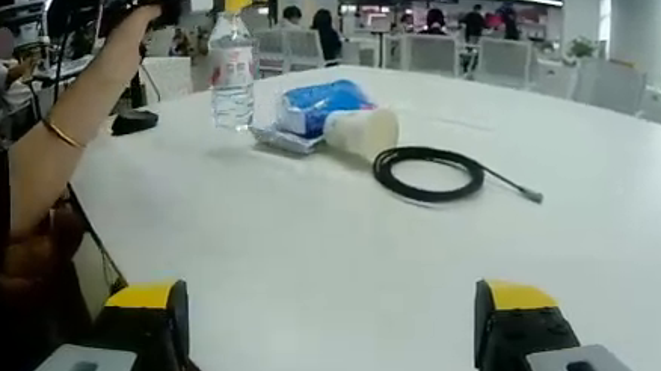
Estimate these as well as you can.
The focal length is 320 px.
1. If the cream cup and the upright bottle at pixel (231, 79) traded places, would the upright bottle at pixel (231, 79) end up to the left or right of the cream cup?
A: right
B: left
A
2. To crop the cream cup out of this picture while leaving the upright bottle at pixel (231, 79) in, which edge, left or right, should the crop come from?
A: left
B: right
B
